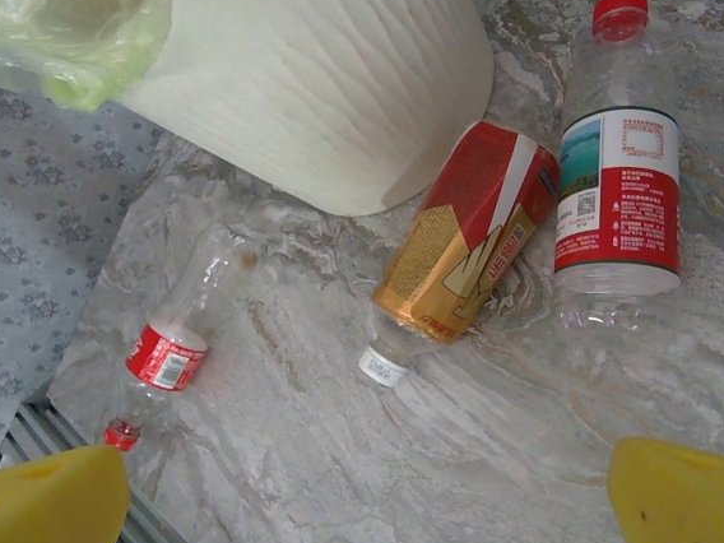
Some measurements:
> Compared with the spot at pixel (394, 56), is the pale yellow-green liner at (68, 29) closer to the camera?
yes
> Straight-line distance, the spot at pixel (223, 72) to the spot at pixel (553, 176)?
Estimated: 203 mm.
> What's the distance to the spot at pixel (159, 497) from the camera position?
474 mm from the camera.
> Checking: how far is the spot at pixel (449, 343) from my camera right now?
It's roughly 323 mm from the lens.
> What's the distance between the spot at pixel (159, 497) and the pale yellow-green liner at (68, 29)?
That's roughly 422 mm.
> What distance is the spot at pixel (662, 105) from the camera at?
Close to 278 mm.
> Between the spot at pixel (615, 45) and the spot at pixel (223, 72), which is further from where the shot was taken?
I'd go with the spot at pixel (615, 45).
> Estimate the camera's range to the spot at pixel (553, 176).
Maybe 311 mm.
